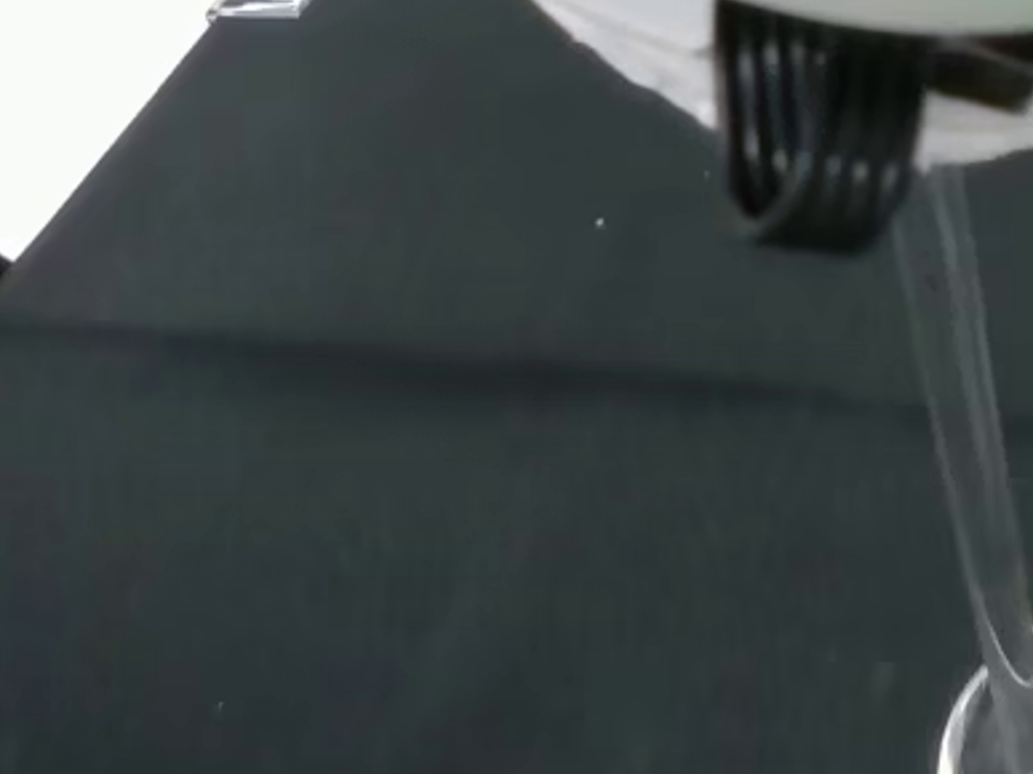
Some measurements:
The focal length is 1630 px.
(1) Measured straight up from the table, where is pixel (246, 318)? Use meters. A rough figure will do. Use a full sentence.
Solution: Measured up from the table, pixel (246, 318) is at 0.00 m.
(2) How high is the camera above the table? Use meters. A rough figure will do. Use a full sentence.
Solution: The lens's height over the table is 0.33 m.
